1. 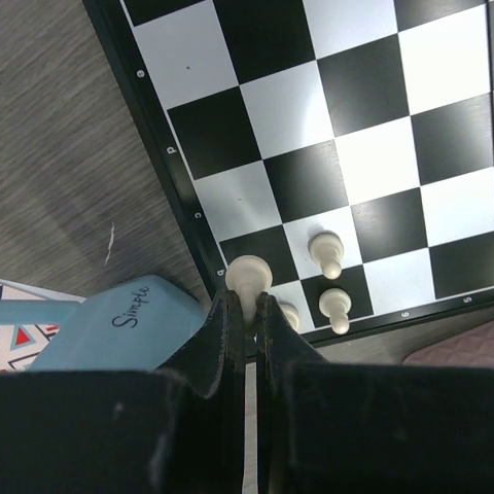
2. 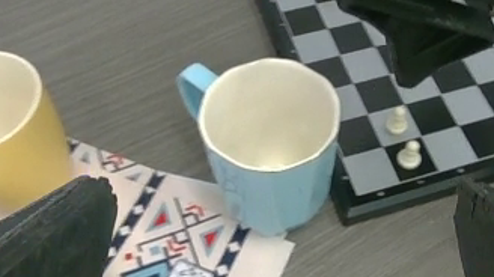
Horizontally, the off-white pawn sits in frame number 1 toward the right.
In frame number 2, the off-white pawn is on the right.
